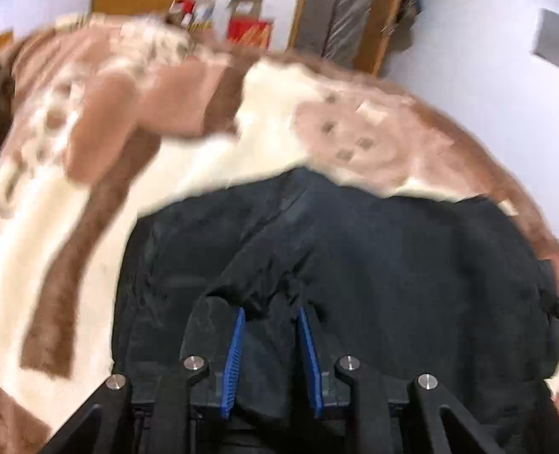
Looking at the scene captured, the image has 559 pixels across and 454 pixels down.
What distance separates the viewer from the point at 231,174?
33.6cm

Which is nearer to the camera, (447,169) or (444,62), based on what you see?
(447,169)

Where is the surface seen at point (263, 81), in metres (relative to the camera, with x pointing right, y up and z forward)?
(-0.032, 0.320, 0.508)

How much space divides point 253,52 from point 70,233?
2.917ft

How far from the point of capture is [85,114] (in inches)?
12.31

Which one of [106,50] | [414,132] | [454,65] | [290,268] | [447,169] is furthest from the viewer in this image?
[454,65]

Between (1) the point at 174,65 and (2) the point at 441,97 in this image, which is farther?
(2) the point at 441,97

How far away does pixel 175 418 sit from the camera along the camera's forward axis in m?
0.05

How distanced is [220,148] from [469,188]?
0.54 metres

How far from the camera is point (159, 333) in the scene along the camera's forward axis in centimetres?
11.1

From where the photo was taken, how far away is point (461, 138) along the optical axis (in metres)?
0.66

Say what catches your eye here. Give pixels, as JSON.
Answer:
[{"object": "large black garment", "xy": [379, 260]}]

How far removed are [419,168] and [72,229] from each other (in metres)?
0.61

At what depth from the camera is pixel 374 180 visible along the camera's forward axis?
1.357 feet

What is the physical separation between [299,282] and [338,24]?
3.21 meters

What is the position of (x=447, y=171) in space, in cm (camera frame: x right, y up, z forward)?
(40.1, 13.8, 52.1)

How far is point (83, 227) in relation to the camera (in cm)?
23.0

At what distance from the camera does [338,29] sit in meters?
2.28
